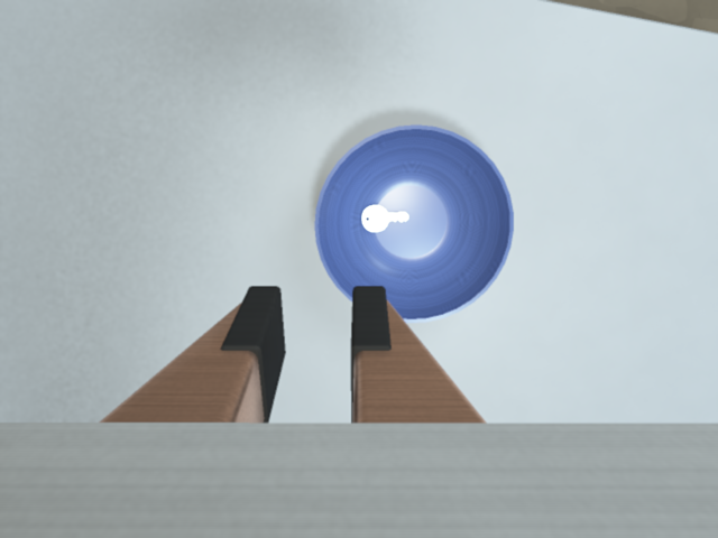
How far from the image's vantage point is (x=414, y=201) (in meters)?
0.439

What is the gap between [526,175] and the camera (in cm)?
43.5

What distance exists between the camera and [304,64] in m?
0.424

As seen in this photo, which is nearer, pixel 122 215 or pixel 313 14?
pixel 313 14

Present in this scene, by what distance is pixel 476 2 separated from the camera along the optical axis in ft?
1.341

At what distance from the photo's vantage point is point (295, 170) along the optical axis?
442 millimetres

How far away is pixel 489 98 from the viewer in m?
0.423

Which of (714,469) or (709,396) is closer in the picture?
(714,469)

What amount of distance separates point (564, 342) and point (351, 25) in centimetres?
34.7

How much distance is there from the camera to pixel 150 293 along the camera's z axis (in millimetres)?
471

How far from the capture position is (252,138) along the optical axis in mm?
438

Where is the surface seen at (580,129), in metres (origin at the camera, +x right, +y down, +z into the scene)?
(0.193, -0.122, 0.425)

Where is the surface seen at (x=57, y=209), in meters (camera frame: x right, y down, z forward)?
(-0.283, -0.056, 0.459)

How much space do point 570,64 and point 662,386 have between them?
312 mm

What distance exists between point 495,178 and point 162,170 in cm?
29.6

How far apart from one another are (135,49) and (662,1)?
3.620ft

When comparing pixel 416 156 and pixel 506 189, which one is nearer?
pixel 506 189
